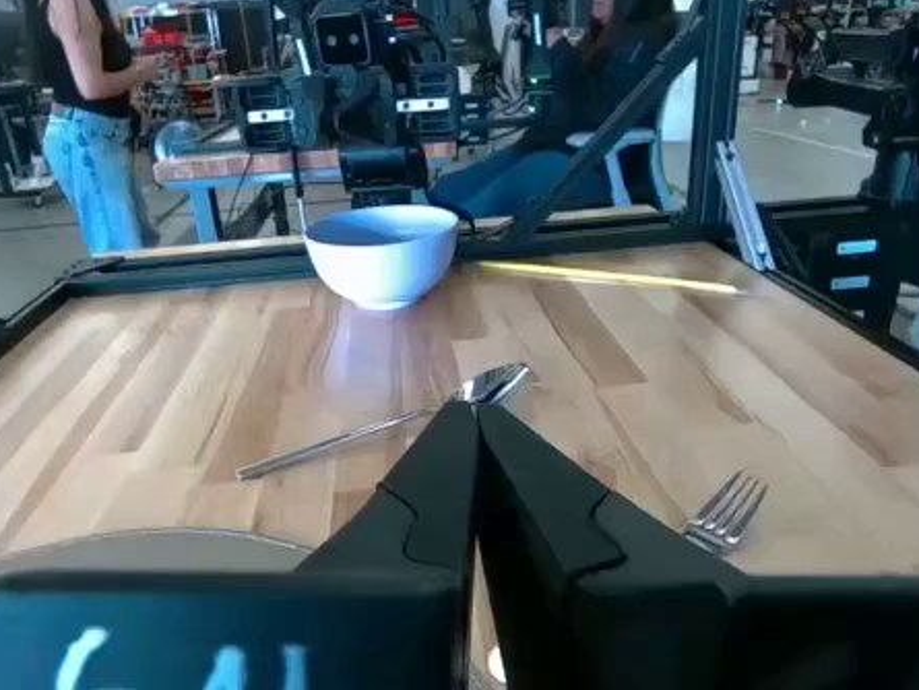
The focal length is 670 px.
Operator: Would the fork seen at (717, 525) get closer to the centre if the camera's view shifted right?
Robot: yes
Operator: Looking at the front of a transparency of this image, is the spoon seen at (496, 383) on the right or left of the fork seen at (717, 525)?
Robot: left
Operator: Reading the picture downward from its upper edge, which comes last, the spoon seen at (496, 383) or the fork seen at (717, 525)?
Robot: the fork
